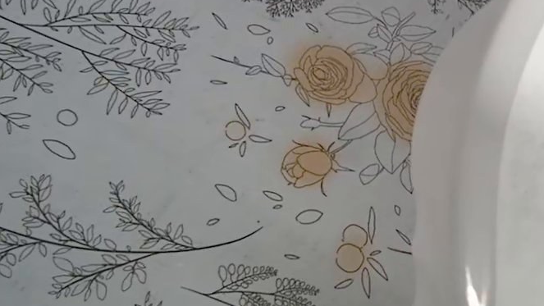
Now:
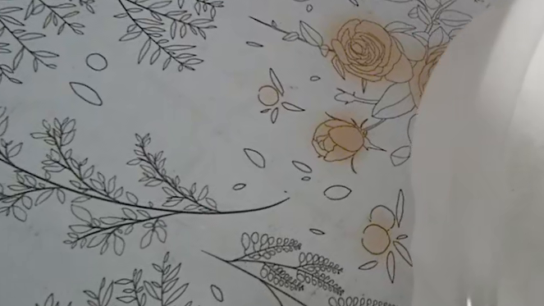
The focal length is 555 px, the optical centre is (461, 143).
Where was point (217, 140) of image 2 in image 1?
[188, 179]
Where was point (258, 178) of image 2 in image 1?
[230, 211]
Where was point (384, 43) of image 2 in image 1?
[346, 66]
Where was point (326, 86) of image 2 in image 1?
[292, 114]
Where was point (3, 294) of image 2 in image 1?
out of view
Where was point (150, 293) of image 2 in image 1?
out of view
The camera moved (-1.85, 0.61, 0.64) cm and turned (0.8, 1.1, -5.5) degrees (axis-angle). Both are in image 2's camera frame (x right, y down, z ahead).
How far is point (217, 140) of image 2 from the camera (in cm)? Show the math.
Same point in image 1: (188, 179)
Lens distortion: small
With the camera's turn undone = (188, 179) rotated by (-0.8, -1.1, 5.5) degrees = (172, 160)
Disparity in x = 172 - 217 = -45 px
Pixels from centre = 172 - 461 = -289 px
Depth = (focal length * move right - pixels from centre * move ahead) / disparity = (555 * (-1.85) - (-289) * 0.64) / (-45) = (-1026.75 - (-184.96)) / (-45) = -841.79 / (-45) = 18.7 cm
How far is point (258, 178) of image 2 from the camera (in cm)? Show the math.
Same point in image 1: (230, 211)
Lens distortion: small
With the camera's turn undone = (230, 211) rotated by (-0.8, -1.1, 5.5) degrees = (211, 196)
Disparity in x = 211 - 258 = -47 px
Pixels from centre = 211 - 461 = -250 px
Depth = (focal length * move right - pixels from centre * move ahead) / disparity = (555 * (-1.85) - (-250) * 0.64) / (-47) = (-1026.75 - (-160)) / (-47) = -866.75 / (-47) = 18.4 cm
